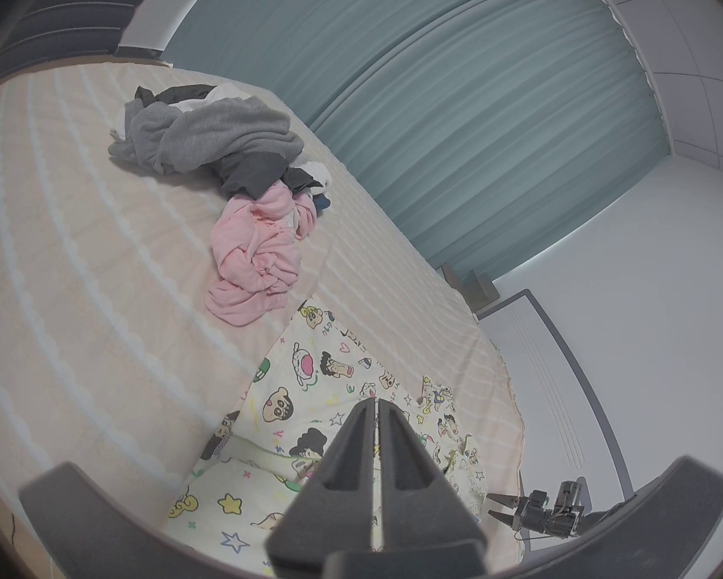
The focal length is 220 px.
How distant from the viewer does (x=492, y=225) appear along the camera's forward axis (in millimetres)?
1416

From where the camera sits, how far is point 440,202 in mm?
1380

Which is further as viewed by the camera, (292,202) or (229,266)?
(292,202)

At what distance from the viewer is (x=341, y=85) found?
1.038m

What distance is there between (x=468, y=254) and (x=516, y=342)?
29.97 inches

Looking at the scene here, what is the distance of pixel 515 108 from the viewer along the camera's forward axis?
3.063ft

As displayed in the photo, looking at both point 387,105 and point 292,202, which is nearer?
point 292,202

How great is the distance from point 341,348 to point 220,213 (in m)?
0.318

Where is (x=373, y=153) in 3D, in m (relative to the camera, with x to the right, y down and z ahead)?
(0.070, -0.848, 1.261)

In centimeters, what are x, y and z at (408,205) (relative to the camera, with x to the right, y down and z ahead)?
(31.5, -56.4, 142.6)

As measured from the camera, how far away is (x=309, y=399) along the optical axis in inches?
11.29

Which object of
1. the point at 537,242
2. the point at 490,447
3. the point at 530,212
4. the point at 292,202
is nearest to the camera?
the point at 292,202

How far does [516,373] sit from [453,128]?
1.468 m

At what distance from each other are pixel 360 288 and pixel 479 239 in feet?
4.369

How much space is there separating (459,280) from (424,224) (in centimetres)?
59.5

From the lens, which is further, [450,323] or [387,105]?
[387,105]

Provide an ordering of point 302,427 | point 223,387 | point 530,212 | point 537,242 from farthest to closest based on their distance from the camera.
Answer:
point 537,242, point 530,212, point 302,427, point 223,387

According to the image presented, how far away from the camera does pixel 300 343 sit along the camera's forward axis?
324 millimetres

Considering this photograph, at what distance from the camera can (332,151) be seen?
1278 mm

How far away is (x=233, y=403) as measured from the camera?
8.44 inches

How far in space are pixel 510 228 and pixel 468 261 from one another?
410mm

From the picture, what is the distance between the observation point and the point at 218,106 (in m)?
0.243

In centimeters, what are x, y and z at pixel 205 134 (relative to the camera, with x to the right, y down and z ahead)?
(-23.7, -23.0, 25.3)
